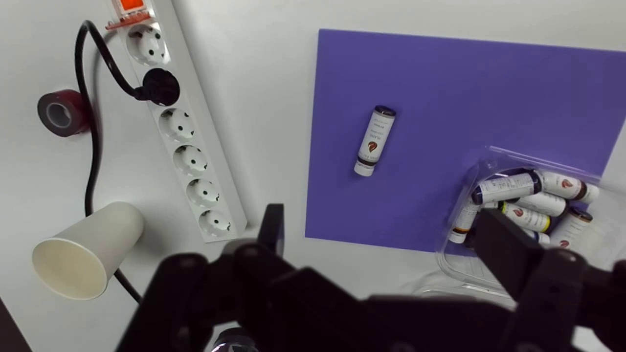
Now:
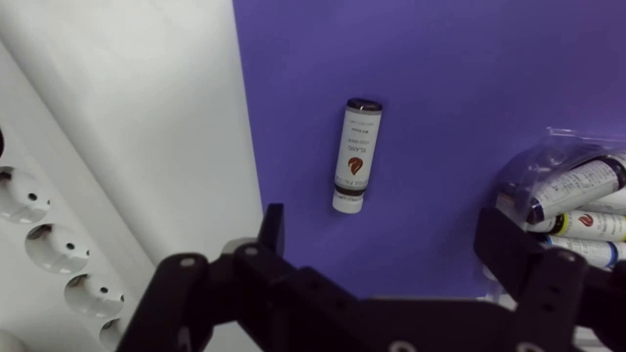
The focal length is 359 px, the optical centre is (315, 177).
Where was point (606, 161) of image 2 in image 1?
[531, 174]
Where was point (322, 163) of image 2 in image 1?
[352, 141]
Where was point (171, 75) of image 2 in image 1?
[273, 71]
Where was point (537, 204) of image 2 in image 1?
[480, 192]
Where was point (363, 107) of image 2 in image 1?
[383, 112]
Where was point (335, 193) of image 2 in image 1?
[357, 162]
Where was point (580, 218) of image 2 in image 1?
[514, 210]
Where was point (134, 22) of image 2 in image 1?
[258, 37]
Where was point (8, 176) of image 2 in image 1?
[170, 114]
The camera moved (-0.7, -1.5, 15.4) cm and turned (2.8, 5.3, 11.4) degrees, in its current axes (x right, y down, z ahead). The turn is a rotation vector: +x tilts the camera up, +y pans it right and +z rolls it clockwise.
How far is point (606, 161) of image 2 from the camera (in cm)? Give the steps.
In image 1: (531, 174)
Lens distortion: small
Without the rotation = (531, 174) rotated by (-2.8, -5.3, -11.4) degrees = (485, 154)
Parallax in x = 485 - 606 = -121 px
Pixels from centre = 485 - 315 = 170 px
Depth = (focal length * move right - pixels from centre * move ahead) / parallax = (359 * (-0.7) - 170 * 15.4) / (-121) = (-251.3 - 2618) / (-121) = -2869.3 / (-121) = 23.7 cm
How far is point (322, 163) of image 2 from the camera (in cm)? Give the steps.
In image 1: (352, 141)
Lens distortion: small
Without the rotation = (352, 141) rotated by (-2.8, -5.3, -11.4) degrees = (313, 155)
Parallax in x = 313 - 322 = -9 px, too small to triangulate
Depth ≈ 26.5 cm
